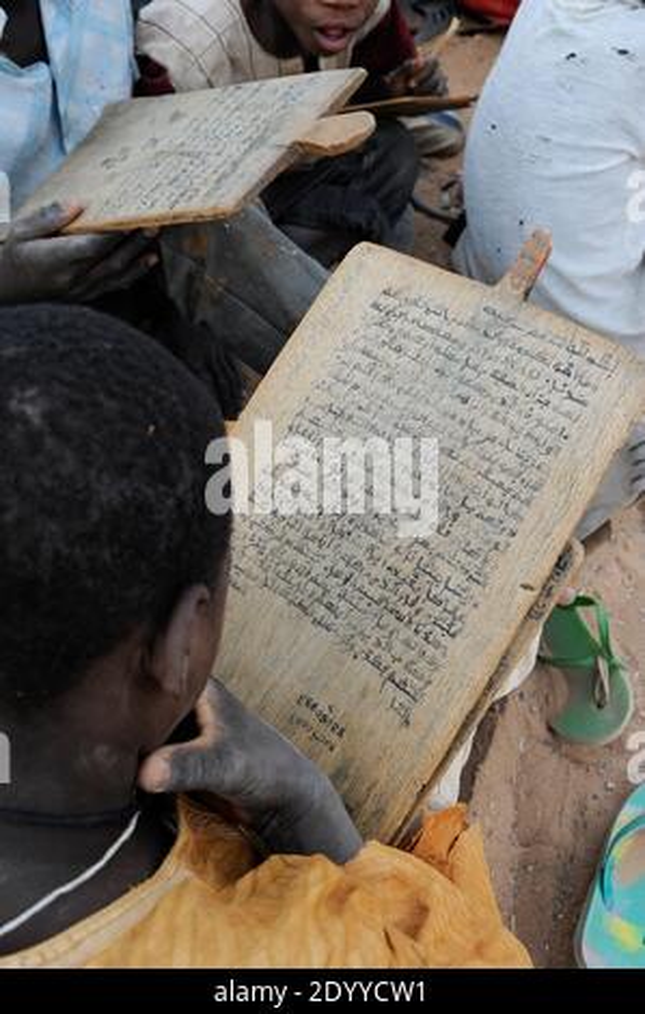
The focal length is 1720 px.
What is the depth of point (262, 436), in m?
1.364
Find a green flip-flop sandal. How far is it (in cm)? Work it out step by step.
Location: (587, 674)
Edge pixels: (574, 600), (602, 745)
Size in the image = √((602 - 574)² + (745 - 600)²) = 148 px
True size ≈ 15.4 cm
Depth = focal length × true size / size in the image = 1720 × 15.4 / 148 = 179.0 cm
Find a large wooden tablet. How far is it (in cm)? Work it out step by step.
Location: (199, 152)
Edge pixels: (26, 208), (363, 78)
Size in the image = √((363 - 26)² + (208 - 78)²) = 361 px
True size ≈ 31.5 cm
Depth = focal length × true size / size in the image = 1720 × 31.5 / 361 = 150.1 cm
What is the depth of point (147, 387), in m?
0.949
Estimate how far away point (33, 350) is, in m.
0.933
